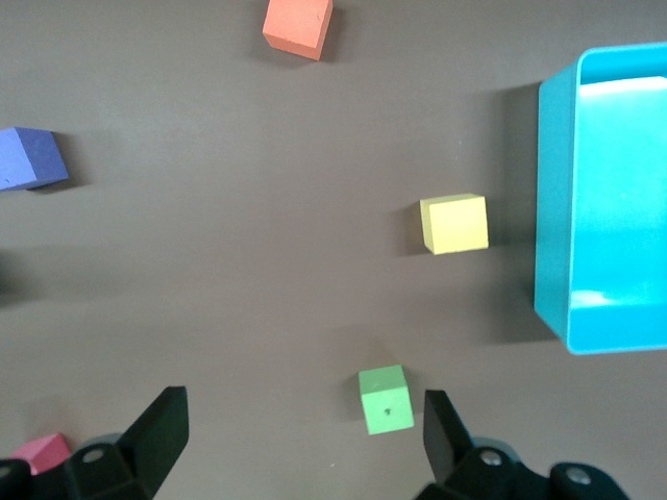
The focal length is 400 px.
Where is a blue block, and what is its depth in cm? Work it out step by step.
Position in the image: (31, 161)
Endpoints: (34, 129), (34, 186)
Span in pixels = 186 - 129 = 57 px
Physical span ≈ 6.8 cm
Depth = focal length × physical span / span in pixels = 400 × 6.8 / 57 = 47.7 cm
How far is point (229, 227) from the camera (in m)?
0.53
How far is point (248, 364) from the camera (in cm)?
57.0
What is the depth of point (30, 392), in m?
0.59
